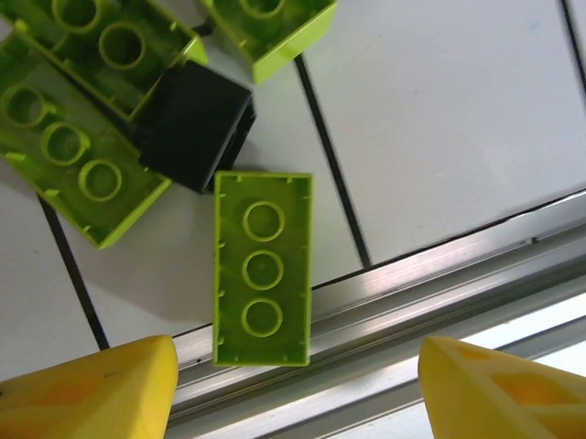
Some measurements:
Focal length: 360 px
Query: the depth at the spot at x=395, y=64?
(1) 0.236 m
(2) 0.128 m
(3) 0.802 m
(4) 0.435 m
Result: (2)
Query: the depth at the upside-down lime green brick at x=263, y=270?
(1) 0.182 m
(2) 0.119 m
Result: (2)
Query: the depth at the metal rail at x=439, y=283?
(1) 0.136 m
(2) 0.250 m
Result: (1)
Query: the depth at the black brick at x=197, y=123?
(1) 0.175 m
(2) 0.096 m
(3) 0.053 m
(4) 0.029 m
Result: (2)
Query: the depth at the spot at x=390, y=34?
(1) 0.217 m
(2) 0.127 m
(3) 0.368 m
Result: (2)
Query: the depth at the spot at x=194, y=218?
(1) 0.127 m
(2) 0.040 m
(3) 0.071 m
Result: (1)
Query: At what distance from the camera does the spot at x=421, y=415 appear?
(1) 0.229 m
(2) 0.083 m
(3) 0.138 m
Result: (3)
